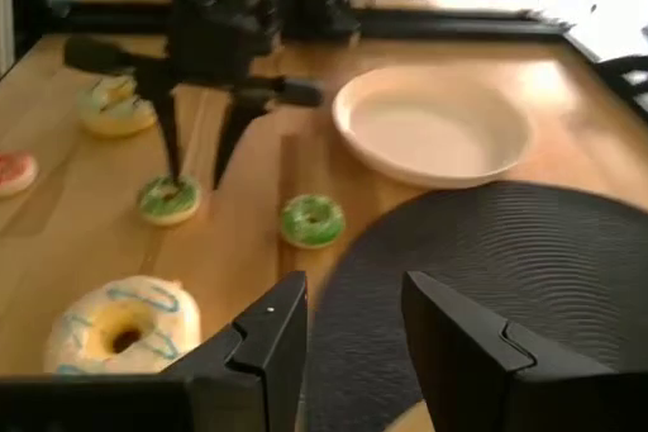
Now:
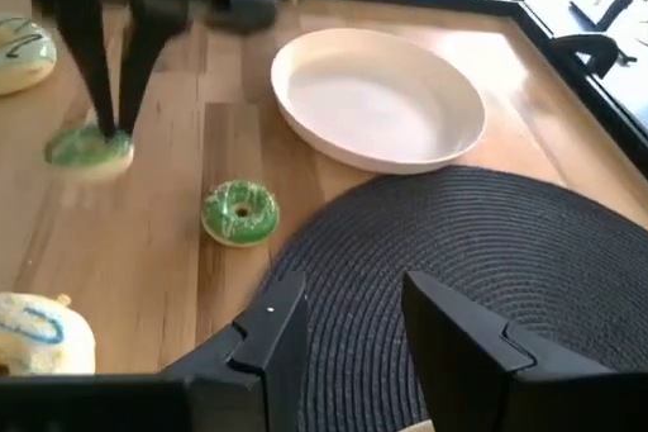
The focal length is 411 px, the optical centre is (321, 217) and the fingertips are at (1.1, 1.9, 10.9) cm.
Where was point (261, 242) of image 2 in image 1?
[328, 244]
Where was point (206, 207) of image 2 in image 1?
[283, 216]
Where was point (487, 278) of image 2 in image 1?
[535, 277]
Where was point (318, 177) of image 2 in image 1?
[377, 192]
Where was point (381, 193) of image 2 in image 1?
[434, 204]
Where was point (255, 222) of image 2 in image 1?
[323, 227]
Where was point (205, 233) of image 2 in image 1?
[282, 236]
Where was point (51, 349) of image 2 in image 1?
[170, 315]
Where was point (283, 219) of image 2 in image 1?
[347, 226]
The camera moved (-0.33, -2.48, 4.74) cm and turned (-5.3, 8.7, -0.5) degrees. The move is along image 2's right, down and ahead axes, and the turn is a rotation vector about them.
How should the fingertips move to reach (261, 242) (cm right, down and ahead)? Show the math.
Match in image 1: (328, 244)
Lens distortion: small
With the camera's turn undone = (328, 244) rotated by (5.3, -8.7, 0.5) degrees = (265, 206)
Shift in y = 206 − 242 = -36 px
Pixels from centre = 206 − 217 = -11 px
Depth = (focal length × move down − pixels from centre × move ahead) / shift = (411 × (-2.48) − (-11) × 4.74) / (-36) = (-1019.28 − (-52.14)) / (-36) = -967.14 / (-36) = 26.9 cm
Right of the camera = (x − centre x) × depth / focal length = (261 − 321) × 26.9 / 411 = -3.9 cm
Down from the camera = (y − centre y) × depth / focal length = (242 − 217) × 26.9 / 411 = 1.6 cm
Offset = (right, down, depth) − fingertips = (-3.9, 1.6, 26.9) − (1.1, 1.9, 10.9) = (-5.0, -0.3, 16.0) cm
If I closed now, would that point be between the fingertips? no
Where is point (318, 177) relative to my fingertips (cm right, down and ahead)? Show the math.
Match in image 1: (377, 192)
Lens distortion: small
With the camera's turn undone = (377, 192) rotated by (5.3, -8.7, 0.5) degrees = (315, 154)
Shift in y = 154 − 177 = -23 px
Pixels from centre = 154 − 217 = -63 px
Depth = (focal length × move down − pixels from centre × move ahead) / shift = (411 × (-2.48) − (-63) × 4.74) / (-23) = (-1019.28 − (-298.62)) / (-23) = -720.66 / (-23) = 31.3 cm
Right of the camera = (x − centre x) × depth / focal length = (318 − 321) × 31.3 / 411 = -0.2 cm
Down from the camera = (y − centre y) × depth / focal length = (177 − 217) × 31.3 / 411 = -3.0 cm
Offset = (right, down, depth) − fingertips = (-0.2, -3.0, 31.3) − (1.1, 1.9, 10.9) = (-1.3, -4.9, 20.4) cm
If I closed now, would that point be between the fingertips? no
